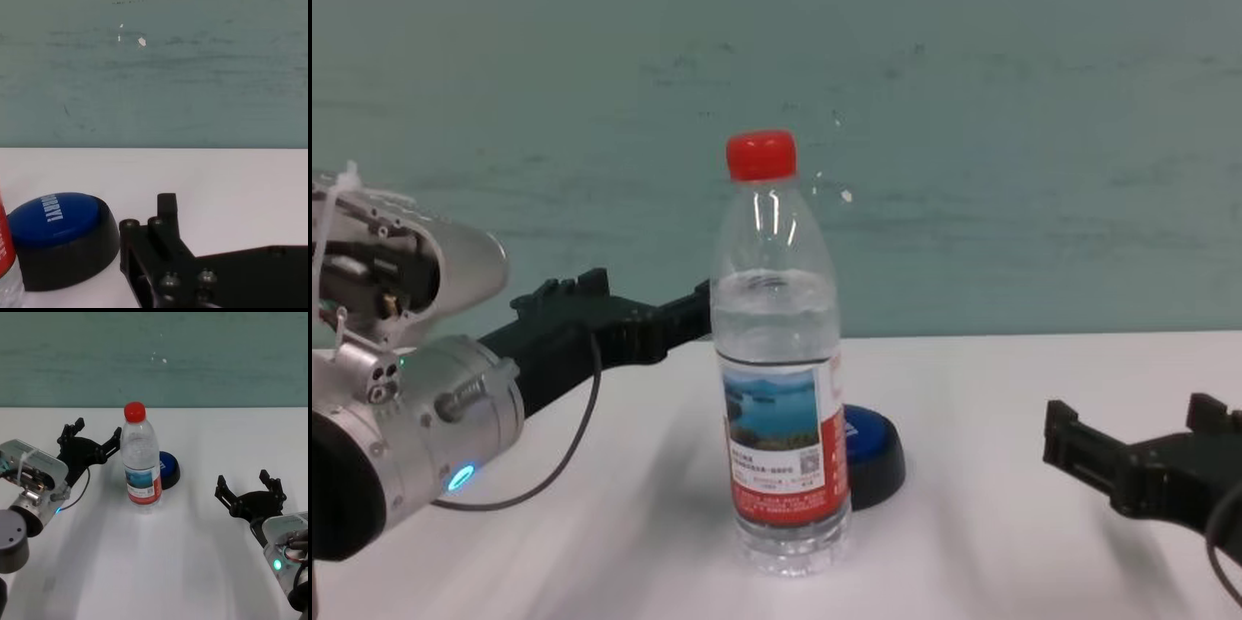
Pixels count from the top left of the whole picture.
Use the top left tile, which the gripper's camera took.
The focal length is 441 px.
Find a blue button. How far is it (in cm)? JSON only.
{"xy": [59, 224], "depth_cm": 29.1}
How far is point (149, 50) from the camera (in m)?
0.484
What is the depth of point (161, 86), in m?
0.495
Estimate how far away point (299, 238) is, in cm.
32.1
